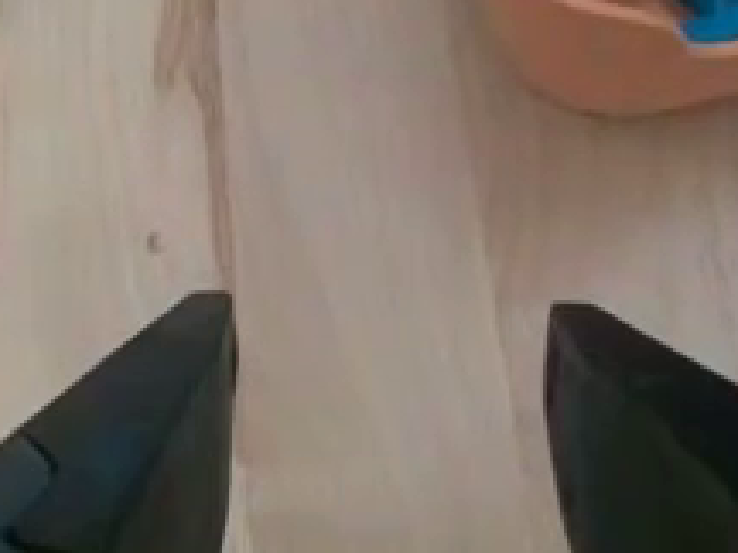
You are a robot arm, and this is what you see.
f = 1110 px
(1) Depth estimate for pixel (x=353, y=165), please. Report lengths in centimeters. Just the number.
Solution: 20.9
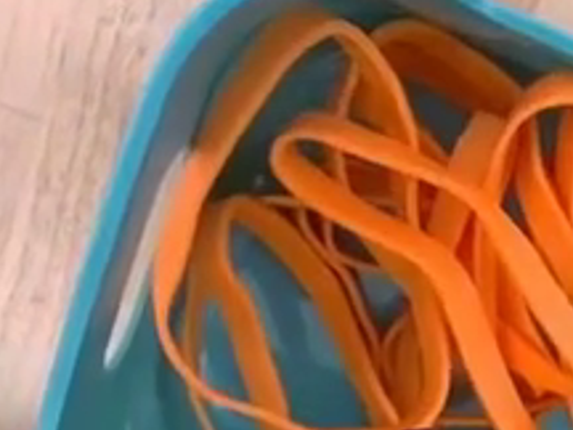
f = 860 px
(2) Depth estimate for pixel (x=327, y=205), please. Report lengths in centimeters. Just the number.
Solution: 13.4
